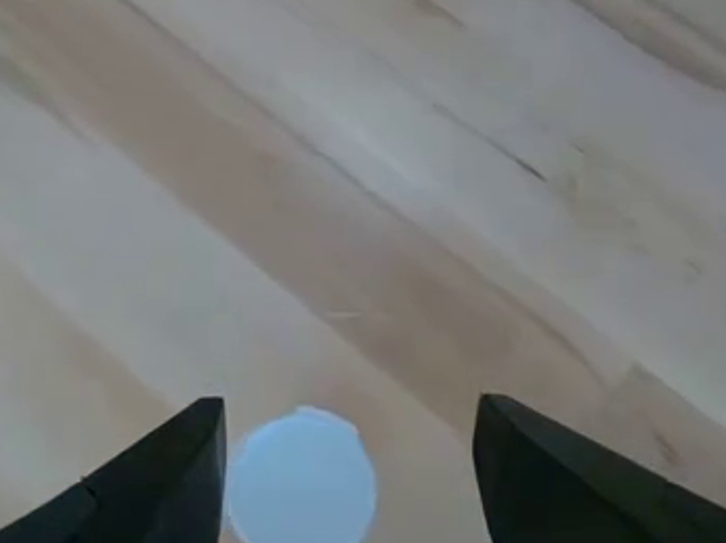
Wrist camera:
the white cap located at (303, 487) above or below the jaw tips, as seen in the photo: below
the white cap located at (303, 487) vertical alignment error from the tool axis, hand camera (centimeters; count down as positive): 1.5
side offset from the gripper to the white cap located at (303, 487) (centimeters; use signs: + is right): -0.8
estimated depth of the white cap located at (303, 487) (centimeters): 11.8
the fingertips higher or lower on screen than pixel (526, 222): lower
